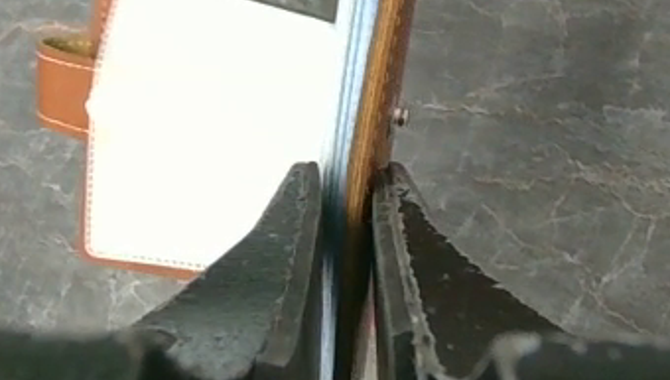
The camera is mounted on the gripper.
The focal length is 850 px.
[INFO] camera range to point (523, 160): 28.4 centimeters
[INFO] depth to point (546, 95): 28.9 centimeters
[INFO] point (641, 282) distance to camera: 24.7 centimeters
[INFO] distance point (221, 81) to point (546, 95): 13.1 centimeters
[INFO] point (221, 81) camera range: 20.6 centimeters
